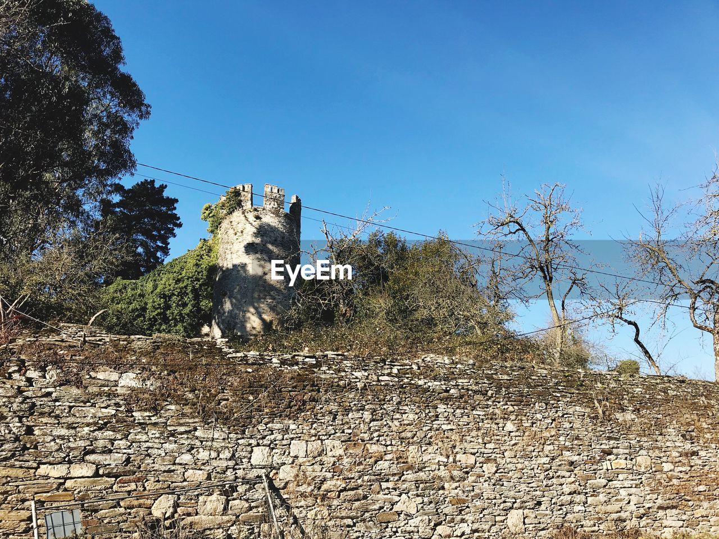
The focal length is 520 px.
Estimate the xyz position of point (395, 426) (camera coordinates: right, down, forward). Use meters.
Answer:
(0.67, 2.96, 9.75)

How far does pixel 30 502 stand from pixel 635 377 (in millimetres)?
12218

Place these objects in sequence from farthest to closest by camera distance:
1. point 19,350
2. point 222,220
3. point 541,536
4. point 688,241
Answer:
1. point 222,220
2. point 688,241
3. point 541,536
4. point 19,350

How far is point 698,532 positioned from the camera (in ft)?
36.6

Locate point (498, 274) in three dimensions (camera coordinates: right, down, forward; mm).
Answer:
(4897, 188, 18219)

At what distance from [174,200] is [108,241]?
10.8m

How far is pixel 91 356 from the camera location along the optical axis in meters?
8.77

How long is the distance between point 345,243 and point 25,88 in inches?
399

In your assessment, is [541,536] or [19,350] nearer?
[19,350]

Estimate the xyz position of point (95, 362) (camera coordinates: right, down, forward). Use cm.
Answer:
(-444, 157, 870)

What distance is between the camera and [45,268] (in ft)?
45.2

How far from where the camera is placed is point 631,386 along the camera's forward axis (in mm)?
11945

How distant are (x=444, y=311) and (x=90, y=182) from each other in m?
12.6

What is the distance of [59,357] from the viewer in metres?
8.61

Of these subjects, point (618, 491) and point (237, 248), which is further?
point (237, 248)

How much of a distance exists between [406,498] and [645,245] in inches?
450

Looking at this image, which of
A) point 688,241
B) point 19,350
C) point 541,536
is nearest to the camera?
point 19,350

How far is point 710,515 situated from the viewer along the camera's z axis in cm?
1131

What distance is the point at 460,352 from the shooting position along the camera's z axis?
37.1 ft

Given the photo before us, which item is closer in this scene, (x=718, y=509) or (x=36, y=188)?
(x=718, y=509)

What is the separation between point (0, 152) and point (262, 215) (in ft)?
24.4

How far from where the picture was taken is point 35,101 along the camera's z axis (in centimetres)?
1469

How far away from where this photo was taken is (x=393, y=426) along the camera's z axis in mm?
9742
